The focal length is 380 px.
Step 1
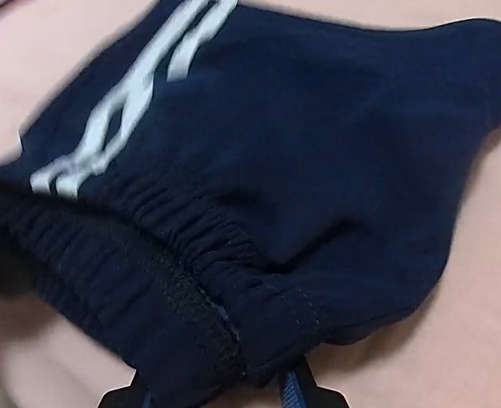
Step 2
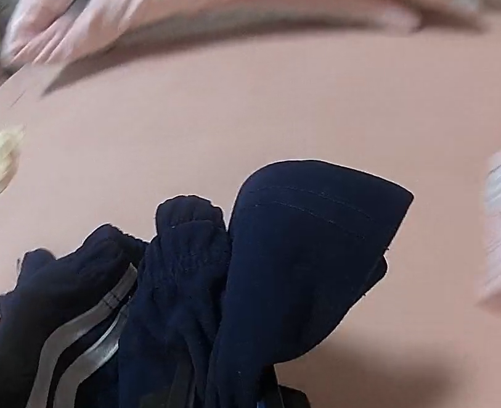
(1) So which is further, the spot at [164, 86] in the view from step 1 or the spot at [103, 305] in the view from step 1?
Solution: the spot at [164, 86] in the view from step 1
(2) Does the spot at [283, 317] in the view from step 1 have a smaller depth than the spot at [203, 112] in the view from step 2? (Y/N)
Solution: Y
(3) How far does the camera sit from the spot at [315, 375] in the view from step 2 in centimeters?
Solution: 22.8 centimeters
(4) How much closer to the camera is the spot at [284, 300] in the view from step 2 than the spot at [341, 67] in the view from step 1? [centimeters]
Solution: 7.8 centimeters
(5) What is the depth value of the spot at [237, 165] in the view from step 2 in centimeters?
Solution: 39.4 centimeters
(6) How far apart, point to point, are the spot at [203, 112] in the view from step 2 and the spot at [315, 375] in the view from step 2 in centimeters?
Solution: 36.7 centimeters
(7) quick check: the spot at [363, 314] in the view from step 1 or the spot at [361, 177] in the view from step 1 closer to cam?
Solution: the spot at [363, 314] in the view from step 1
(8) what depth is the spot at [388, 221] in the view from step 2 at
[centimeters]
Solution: 11.2 centimeters
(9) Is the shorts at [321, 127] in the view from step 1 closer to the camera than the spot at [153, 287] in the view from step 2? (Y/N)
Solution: N
